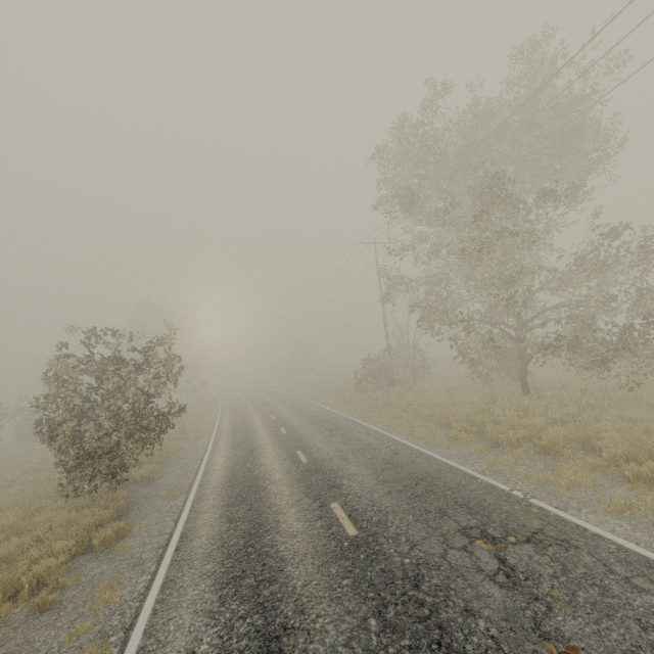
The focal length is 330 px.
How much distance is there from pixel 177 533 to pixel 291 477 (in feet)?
10.7

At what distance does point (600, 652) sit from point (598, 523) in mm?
3046

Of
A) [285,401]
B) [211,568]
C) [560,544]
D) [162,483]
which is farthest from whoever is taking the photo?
[285,401]

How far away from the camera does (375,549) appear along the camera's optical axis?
18.6 ft

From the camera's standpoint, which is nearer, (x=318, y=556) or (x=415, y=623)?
(x=415, y=623)

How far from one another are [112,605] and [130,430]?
17.9 feet

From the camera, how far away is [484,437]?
11.1 m

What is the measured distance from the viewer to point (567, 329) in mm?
13344

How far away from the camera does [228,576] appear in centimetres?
571

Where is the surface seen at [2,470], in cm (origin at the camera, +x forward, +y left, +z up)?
(1875, 1860, -823)

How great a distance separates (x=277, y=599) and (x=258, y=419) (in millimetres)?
16973

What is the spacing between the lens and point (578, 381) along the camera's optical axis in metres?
16.1

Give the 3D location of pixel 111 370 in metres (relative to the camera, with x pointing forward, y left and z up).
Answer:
(10.30, 6.77, -1.37)

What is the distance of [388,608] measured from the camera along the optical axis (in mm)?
4367

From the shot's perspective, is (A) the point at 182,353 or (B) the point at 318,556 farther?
(A) the point at 182,353

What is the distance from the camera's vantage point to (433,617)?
13.5 ft

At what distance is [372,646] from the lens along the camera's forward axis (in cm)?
387

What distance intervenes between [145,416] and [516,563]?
1067cm

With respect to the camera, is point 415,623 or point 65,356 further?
point 65,356

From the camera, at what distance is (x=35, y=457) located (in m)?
23.2

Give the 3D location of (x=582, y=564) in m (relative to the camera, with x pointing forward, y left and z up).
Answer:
(4.64, -3.63, -3.37)

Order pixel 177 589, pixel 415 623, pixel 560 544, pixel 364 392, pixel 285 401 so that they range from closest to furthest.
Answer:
pixel 415 623, pixel 560 544, pixel 177 589, pixel 364 392, pixel 285 401

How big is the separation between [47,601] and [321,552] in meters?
5.21
